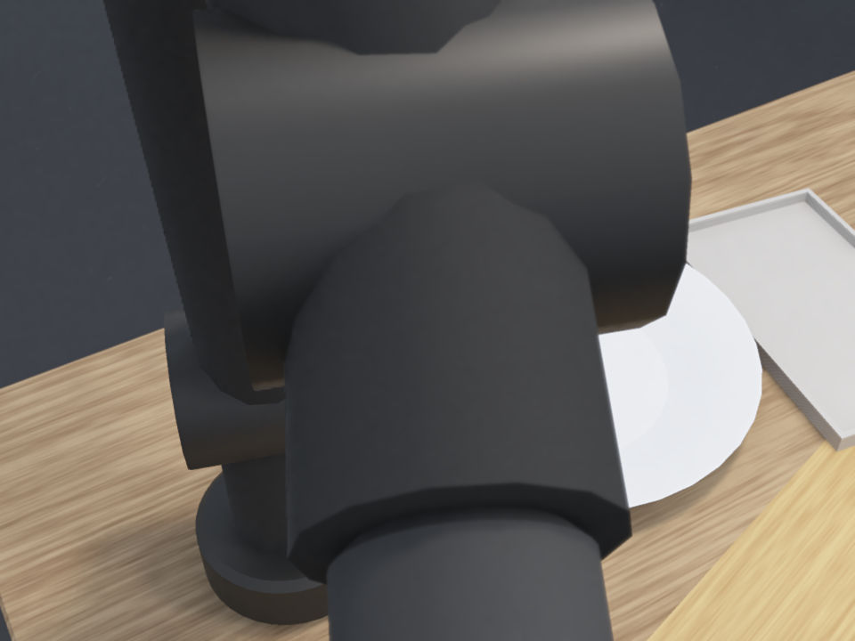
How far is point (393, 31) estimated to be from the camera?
168 millimetres

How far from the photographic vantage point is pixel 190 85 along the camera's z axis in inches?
11.31

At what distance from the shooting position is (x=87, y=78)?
207.5 cm

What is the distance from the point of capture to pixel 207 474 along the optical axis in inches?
23.15

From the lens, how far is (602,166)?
0.558 feet

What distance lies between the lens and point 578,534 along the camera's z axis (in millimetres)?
152

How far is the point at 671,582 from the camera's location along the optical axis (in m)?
0.54

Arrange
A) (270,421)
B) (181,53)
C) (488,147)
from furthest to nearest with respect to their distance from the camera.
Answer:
(270,421), (181,53), (488,147)

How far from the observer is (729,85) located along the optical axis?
2034 mm

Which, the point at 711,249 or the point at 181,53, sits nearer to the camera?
the point at 181,53

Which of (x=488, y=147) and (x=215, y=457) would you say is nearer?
(x=488, y=147)

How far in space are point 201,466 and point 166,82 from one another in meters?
0.20

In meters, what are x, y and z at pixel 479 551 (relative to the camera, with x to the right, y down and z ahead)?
(0.007, 0.030, 0.143)

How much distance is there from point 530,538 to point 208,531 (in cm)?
39.7

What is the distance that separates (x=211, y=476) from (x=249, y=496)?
11.1 centimetres

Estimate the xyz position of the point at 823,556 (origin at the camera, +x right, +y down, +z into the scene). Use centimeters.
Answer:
(19.8, 11.8, 54.6)

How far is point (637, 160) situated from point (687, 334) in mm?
493

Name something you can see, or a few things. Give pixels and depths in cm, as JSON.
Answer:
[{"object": "tray", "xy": [791, 297], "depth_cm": 68.1}]
